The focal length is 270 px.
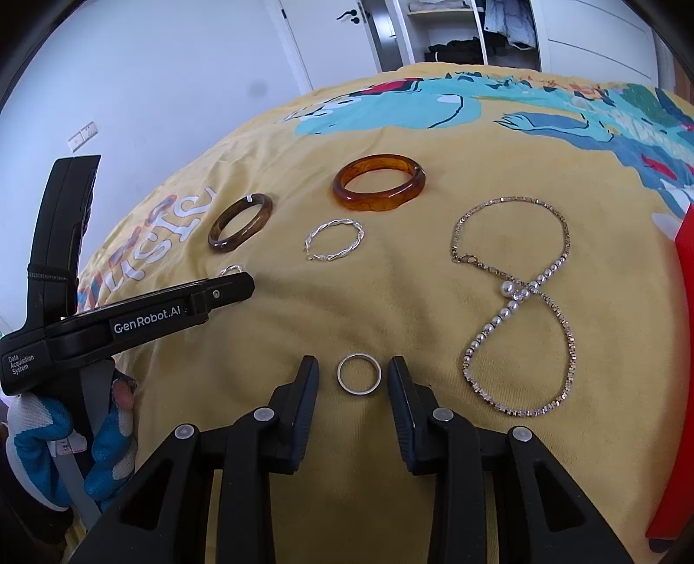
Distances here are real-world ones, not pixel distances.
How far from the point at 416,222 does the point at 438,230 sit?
1.7 cm

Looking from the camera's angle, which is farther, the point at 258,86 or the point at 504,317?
the point at 258,86

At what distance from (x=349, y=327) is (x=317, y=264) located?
53 mm

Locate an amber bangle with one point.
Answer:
[378, 183]

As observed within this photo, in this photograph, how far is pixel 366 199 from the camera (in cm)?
18.2

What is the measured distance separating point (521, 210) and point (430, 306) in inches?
3.79

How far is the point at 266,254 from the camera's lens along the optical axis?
187 mm

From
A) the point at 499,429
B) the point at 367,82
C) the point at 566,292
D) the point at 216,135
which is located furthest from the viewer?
the point at 216,135

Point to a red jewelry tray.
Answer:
(678, 463)

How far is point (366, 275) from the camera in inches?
5.82

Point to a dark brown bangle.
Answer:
(240, 223)

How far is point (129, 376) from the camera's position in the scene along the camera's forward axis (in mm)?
141

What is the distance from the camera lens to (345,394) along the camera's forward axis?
0.358 feet

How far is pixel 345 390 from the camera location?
11.0 centimetres

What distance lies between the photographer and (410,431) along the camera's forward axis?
73 mm

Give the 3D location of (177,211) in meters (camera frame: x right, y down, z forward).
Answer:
(-0.258, -0.125, 0.316)

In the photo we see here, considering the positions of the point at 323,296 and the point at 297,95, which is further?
the point at 297,95

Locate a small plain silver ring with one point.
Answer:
[358,374]

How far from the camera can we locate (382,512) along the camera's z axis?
7.4 centimetres

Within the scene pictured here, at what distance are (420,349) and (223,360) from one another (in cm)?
10.6

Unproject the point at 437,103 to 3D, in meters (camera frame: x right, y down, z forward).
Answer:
(0.133, -0.305, 0.328)
